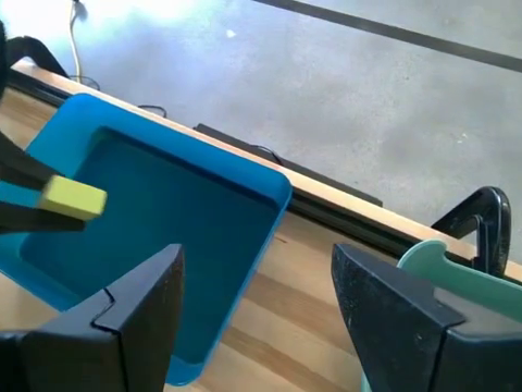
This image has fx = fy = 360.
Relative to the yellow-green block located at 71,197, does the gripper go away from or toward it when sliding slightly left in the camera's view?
toward
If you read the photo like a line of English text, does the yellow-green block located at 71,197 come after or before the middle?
before
